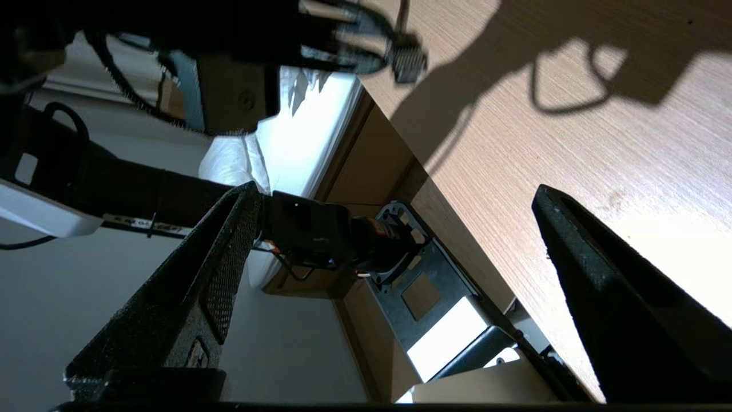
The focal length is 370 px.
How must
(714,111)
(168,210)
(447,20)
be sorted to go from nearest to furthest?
(714,111)
(168,210)
(447,20)

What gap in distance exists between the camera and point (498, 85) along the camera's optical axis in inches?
14.90

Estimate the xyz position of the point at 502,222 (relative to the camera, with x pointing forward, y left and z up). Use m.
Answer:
(0.365, -0.133, -0.011)

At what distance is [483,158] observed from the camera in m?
0.392

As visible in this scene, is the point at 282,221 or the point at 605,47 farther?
the point at 282,221

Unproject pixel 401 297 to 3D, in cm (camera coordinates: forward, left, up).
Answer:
(56.8, -5.3, -13.2)

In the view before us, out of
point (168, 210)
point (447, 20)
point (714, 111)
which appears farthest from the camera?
point (447, 20)

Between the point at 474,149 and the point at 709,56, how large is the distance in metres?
0.195

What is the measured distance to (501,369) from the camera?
0.374m

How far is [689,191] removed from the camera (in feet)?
0.819

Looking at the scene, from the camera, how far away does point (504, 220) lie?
364mm

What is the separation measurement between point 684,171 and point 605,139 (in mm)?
57

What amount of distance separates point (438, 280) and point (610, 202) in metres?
0.268

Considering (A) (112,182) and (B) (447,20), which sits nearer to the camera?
(A) (112,182)

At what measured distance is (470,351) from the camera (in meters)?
0.470

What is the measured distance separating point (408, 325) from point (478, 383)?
0.718 ft

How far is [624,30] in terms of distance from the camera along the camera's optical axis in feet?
0.926

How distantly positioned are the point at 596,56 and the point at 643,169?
9.9cm

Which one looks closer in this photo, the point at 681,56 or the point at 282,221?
the point at 681,56

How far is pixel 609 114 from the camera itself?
29.0cm

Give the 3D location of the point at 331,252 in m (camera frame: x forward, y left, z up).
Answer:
(0.455, 0.043, -0.051)

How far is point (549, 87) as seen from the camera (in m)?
0.333

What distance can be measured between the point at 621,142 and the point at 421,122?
0.772 ft
